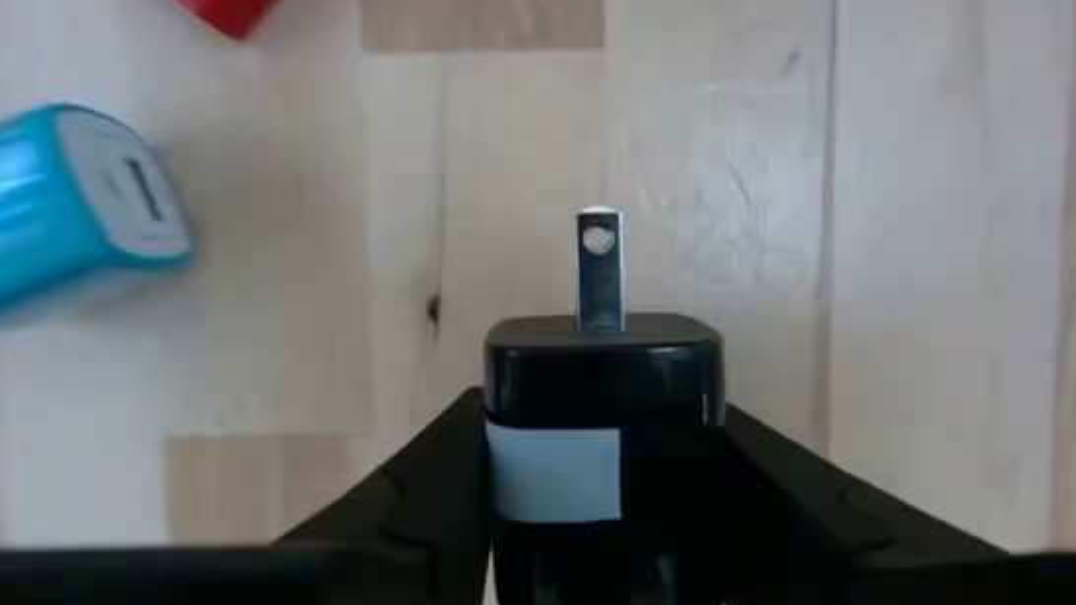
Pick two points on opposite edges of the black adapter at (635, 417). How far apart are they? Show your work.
True span ≈ 3.0 cm
Edge pixels: (487, 417), (722, 417)
Span in the image = 722 - 487 = 235 px
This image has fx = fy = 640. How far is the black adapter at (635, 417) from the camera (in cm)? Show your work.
Depth = focal length * true span / span in the image = 640 * 3.0 / 235 = 8.2 cm
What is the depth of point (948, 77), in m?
0.120
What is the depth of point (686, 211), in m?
0.124
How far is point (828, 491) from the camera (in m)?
0.070
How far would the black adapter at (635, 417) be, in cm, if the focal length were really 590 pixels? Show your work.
Depth = focal length * true span / span in the image = 590 * 3.0 / 235 = 7.5 cm
